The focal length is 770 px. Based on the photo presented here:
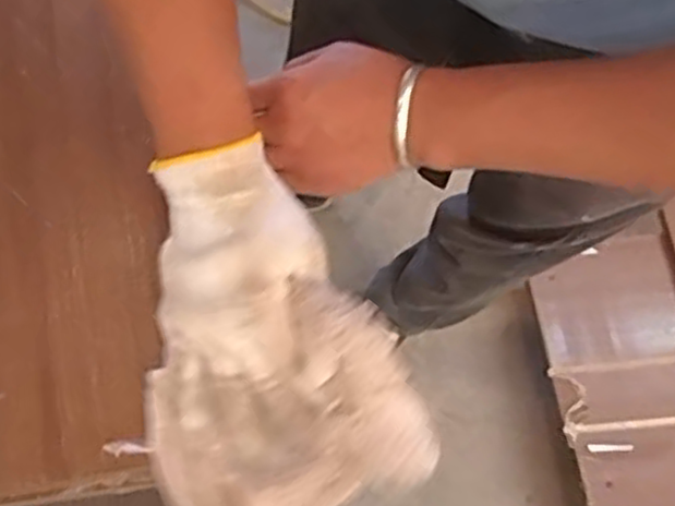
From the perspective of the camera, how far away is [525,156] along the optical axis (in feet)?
1.445

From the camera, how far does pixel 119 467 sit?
456 mm

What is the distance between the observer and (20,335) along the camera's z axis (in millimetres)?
471

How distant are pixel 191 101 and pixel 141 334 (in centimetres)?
15.9

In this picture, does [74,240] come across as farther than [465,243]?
No

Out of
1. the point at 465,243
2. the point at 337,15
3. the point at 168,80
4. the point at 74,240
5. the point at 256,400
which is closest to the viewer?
the point at 168,80

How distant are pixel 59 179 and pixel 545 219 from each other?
1.434ft

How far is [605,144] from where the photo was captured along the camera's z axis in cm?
41.5

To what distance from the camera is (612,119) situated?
1.353ft

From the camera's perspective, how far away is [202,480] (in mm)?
448

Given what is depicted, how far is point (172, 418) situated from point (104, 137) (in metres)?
0.211

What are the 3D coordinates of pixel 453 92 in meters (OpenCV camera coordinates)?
(0.062, -0.092, 0.457)

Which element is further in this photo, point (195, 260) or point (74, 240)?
point (74, 240)

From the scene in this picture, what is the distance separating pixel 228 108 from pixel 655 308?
924 mm

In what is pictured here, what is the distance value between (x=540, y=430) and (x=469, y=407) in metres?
0.106

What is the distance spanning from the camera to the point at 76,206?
0.511 meters

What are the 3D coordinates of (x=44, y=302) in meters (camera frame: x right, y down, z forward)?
(-0.193, 0.032, 0.481)

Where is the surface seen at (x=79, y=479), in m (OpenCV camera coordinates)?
(-0.160, 0.139, 0.455)

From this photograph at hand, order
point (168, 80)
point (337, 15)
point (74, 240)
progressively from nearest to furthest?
point (168, 80)
point (74, 240)
point (337, 15)

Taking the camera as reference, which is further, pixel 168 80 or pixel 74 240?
pixel 74 240

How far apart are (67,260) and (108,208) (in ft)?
0.149

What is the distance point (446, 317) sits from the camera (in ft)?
3.696

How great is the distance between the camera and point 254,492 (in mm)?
438
